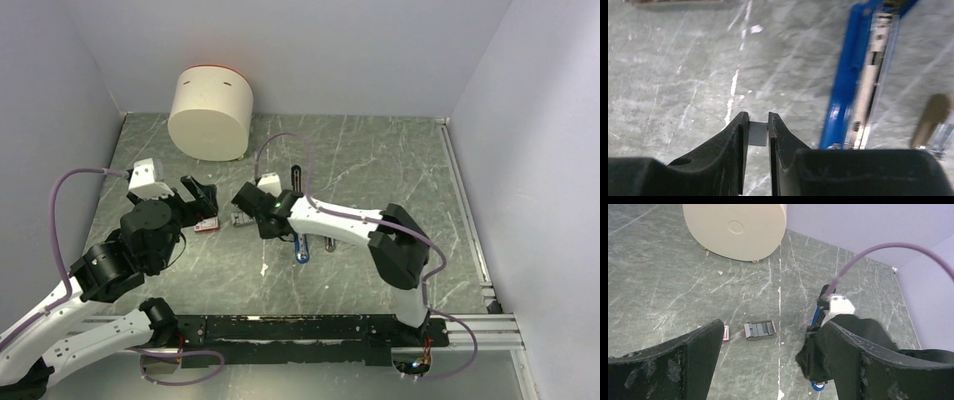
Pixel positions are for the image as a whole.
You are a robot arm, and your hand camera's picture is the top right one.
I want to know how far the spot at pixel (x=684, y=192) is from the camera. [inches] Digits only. 1.8
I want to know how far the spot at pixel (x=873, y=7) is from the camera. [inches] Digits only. 6.4
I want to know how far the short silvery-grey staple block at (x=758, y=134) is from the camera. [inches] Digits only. 6.2
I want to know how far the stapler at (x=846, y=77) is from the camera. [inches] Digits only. 7.8
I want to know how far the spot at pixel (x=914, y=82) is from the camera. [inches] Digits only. 8.4
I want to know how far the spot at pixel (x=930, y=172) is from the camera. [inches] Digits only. 1.3
